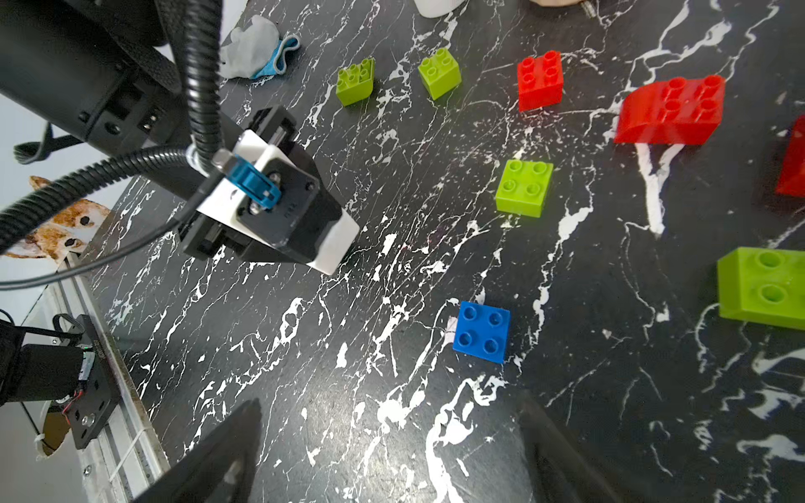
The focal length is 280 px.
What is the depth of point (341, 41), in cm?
40.0
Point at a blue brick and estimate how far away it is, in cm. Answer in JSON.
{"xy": [481, 331], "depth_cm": 18.3}
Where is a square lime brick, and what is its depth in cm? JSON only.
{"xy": [522, 187], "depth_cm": 20.2}
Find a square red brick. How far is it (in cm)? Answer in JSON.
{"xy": [540, 81], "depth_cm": 22.6}
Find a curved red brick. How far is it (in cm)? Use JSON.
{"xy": [671, 111], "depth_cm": 17.5}
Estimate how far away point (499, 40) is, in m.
0.282
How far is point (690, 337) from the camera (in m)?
0.155
